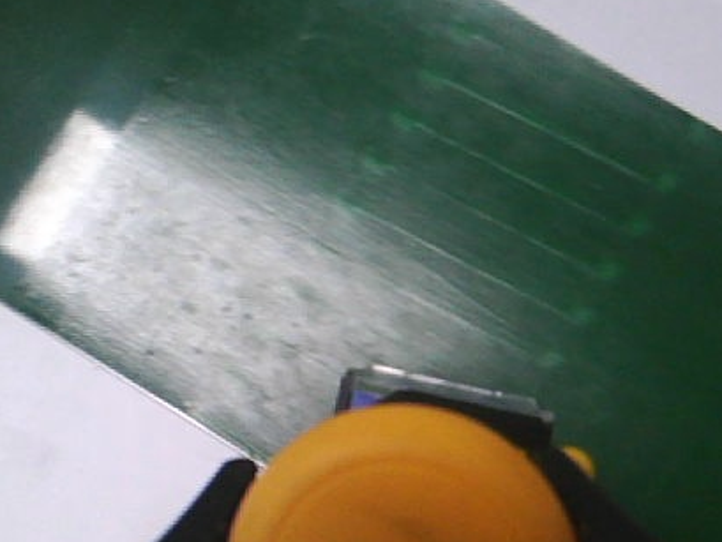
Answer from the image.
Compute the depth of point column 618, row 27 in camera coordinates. 32.2cm
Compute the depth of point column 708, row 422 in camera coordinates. 23.4cm
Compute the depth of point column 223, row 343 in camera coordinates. 24.5cm
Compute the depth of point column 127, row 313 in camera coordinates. 24.7cm
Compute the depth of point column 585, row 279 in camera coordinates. 24.1cm
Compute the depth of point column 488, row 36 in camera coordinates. 25.0cm
